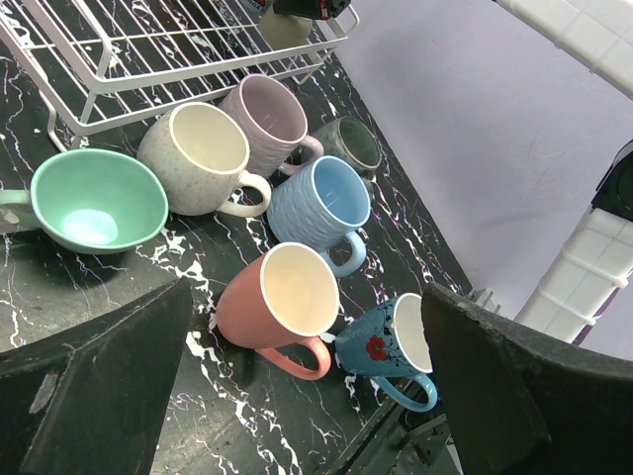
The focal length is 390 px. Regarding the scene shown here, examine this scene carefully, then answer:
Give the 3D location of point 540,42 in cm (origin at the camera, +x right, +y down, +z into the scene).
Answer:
(34.7, -29.7, 57.5)

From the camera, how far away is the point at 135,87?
0.300 meters

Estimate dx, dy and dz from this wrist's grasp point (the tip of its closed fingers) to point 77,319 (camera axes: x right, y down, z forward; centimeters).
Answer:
(-18.0, 4.3, 15.2)

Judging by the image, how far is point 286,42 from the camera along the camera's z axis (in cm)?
53.0

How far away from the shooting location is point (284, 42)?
0.530 meters

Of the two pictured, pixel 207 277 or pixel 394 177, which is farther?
pixel 394 177

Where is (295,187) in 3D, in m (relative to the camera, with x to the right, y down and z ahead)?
(-0.016, -0.058, 0.433)

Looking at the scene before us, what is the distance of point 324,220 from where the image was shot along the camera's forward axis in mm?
418

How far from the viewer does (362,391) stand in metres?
0.456

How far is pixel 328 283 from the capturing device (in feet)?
1.153

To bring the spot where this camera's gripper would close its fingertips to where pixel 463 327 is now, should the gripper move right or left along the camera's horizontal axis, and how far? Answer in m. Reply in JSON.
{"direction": "right", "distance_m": 0.044}

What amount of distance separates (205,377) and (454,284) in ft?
1.618

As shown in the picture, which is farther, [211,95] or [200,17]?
[200,17]

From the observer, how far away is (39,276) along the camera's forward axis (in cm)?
29.7

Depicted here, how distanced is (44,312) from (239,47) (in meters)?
0.450

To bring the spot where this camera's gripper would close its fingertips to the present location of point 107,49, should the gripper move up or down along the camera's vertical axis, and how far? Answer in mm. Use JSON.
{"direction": "up", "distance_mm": 146}

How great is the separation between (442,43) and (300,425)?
24.89 inches

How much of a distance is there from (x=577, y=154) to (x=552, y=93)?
0.331ft

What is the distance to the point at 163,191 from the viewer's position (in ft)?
1.069

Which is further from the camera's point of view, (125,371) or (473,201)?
(473,201)

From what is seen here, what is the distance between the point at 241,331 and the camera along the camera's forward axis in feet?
1.098

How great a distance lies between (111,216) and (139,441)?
0.923 feet

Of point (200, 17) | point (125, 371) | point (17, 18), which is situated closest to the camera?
point (125, 371)

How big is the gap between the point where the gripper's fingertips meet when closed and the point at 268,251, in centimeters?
16.9

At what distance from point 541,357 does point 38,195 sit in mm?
307

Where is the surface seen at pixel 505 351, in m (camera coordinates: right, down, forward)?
(0.043, 0.024, 0.084)

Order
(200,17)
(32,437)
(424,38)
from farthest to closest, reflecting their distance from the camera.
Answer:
(424,38), (200,17), (32,437)
